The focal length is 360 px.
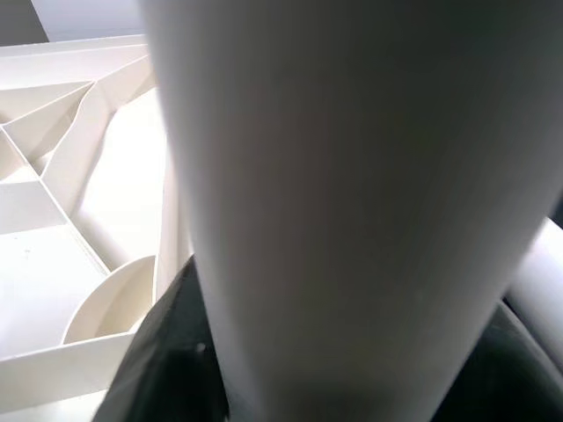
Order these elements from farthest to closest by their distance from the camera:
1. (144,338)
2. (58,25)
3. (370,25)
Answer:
1. (58,25)
2. (144,338)
3. (370,25)

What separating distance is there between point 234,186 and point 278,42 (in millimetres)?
19

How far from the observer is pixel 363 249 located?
0.159 ft

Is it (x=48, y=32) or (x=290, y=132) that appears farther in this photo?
(x=48, y=32)

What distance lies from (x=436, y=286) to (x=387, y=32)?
3.6 cm

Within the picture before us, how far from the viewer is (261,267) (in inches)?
2.07

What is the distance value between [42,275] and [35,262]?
0.016 metres

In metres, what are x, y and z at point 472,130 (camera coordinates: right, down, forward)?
(0.023, -0.009, 0.043)

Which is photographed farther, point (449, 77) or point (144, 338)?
point (144, 338)

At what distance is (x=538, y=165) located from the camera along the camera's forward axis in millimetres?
50

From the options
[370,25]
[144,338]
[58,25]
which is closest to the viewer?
[370,25]

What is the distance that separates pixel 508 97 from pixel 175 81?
4.2cm

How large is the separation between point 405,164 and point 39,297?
8.88 inches

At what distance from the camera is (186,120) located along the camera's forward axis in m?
0.050

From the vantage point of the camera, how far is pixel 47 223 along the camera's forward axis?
0.253 m

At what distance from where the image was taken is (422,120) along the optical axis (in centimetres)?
4.1

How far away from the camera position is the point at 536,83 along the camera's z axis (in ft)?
0.139

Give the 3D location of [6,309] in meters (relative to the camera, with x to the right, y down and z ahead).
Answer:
(-0.151, 0.056, 0.194)

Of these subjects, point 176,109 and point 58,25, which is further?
point 58,25

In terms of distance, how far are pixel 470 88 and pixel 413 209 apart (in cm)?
1.6

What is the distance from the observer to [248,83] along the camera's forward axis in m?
0.043

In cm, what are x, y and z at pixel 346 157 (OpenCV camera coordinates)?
(0.8, -0.6, 4.3)

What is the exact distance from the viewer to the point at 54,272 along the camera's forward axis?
21.7 centimetres
